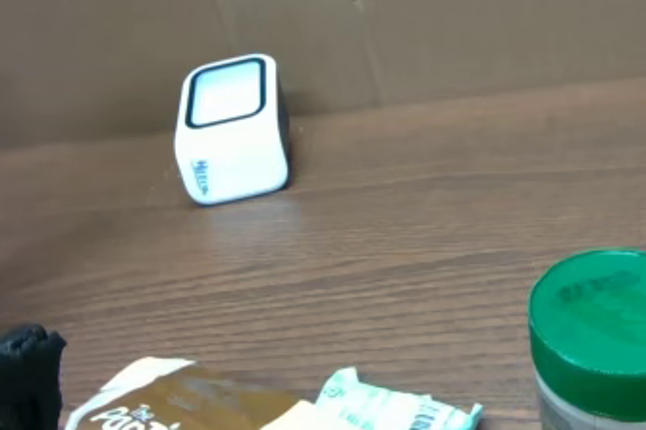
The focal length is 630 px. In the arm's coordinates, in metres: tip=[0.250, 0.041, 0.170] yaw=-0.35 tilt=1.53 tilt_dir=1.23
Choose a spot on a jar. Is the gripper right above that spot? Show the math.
Jar: pixel (621, 311)
Where the gripper would land: below the picture
Offset right in the picture ≈ 0.064 m
Offset up in the picture ≈ 0.104 m
Picture right, in the arm's axes = (cos(yaw), sin(yaw)) = (cos(-0.35), sin(-0.35)) = (0.939, -0.343)
Picture up, in the arm's axes = (-sin(yaw), cos(yaw)) = (0.343, 0.939)
Move = offset right * picture right + offset up * picture up = 0.064 * (0.939, -0.343) + 0.104 * (0.343, 0.939) = (0.096, 0.076) m
Goal = tip + move = (0.250, 0.041) + (0.096, 0.076) = (0.346, 0.117) m
Length of the move = sqrt(0.096^2 + 0.076^2) = 0.122 m
Lined up (within 0.02 m)? 0.122 >= 0.02, so no
